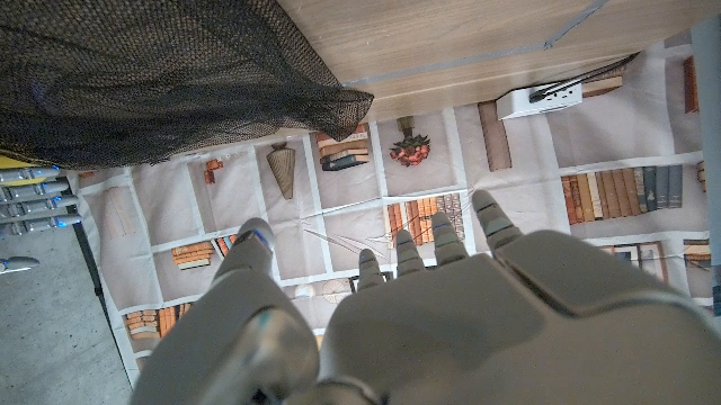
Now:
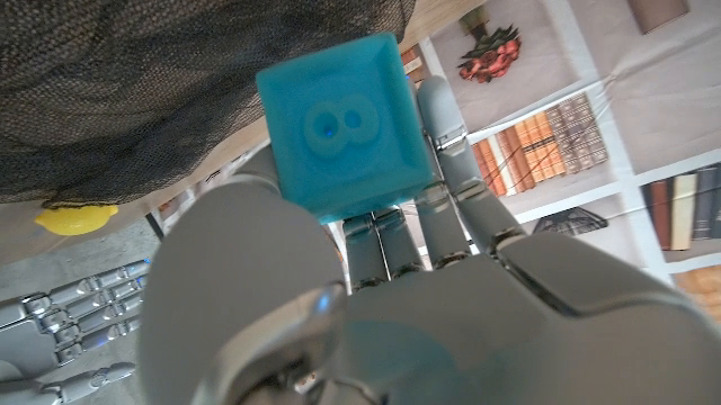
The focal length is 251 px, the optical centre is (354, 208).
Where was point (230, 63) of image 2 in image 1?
[234, 108]
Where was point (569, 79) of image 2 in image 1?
[451, 182]
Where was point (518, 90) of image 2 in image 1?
[423, 178]
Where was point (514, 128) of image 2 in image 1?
[416, 202]
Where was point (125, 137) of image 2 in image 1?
[120, 124]
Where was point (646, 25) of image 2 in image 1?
[492, 166]
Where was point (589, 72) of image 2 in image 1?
[462, 182]
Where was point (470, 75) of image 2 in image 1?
[396, 158]
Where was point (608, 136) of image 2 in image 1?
[466, 224]
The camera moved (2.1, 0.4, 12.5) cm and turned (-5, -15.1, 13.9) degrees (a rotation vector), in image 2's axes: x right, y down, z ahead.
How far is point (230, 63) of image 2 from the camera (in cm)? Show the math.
Same point in image 1: (234, 108)
Lens distortion: small, but non-square pixels can throw off triangulation
Depth by eye ≈ 24.7 cm
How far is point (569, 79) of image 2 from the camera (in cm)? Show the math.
Same point in image 1: (451, 182)
Lens distortion: small, but non-square pixels can throw off triangulation
Depth by eye ≈ 38.7 cm
